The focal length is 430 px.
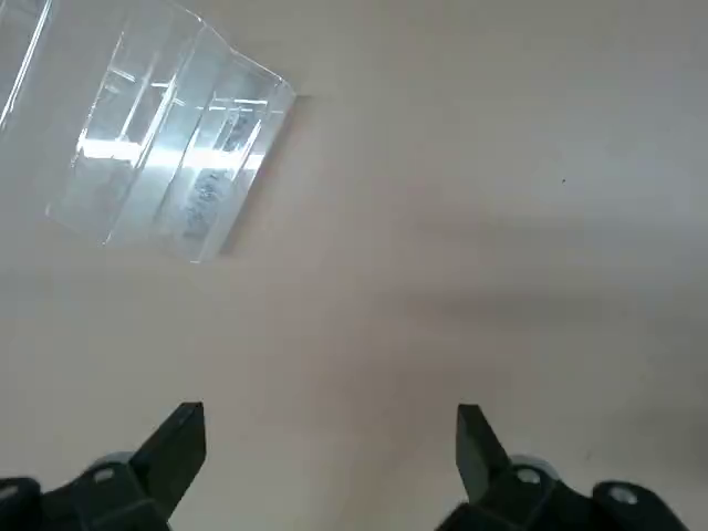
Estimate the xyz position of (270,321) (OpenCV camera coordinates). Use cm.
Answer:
(-11.7, 6.8, 58.8)

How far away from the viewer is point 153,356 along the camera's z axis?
600 millimetres

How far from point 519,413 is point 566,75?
451mm

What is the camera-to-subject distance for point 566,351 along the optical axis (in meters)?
0.587

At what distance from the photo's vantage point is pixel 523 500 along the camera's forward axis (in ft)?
0.294

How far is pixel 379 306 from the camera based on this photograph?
0.582m

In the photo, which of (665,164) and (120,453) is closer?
(665,164)

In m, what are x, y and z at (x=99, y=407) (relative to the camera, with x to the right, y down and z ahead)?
(-0.371, 0.197, 0.615)

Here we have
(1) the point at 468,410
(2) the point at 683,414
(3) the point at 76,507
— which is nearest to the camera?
(3) the point at 76,507

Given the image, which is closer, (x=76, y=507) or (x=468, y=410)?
(x=76, y=507)

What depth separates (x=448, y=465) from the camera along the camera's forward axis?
0.616 meters

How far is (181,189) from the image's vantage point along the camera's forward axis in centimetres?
55.6

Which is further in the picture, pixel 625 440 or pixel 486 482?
pixel 625 440

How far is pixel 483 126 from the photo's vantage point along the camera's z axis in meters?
0.541

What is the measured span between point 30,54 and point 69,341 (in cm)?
37.4

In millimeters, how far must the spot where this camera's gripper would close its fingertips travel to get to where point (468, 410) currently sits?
50

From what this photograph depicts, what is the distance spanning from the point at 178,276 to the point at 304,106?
0.280 m

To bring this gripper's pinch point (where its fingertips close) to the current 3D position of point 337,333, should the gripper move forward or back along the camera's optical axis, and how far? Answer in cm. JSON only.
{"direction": "forward", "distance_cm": 43.3}

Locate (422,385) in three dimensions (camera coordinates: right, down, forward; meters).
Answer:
(0.092, 0.159, 0.599)

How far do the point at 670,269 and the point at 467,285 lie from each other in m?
0.272

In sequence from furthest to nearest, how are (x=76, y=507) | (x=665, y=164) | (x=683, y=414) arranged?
(x=683, y=414) → (x=665, y=164) → (x=76, y=507)

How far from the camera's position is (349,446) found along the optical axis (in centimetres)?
61.6

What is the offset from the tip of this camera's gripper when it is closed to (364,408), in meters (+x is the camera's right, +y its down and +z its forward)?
(0.020, 0.143, 0.450)

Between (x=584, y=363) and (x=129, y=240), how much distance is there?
64.2 centimetres

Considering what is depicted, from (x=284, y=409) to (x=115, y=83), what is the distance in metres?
0.482

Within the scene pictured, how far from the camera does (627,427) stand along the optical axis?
1.979ft

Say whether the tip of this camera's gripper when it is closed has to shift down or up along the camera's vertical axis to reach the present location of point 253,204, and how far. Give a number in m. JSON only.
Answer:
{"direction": "up", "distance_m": 0.139}
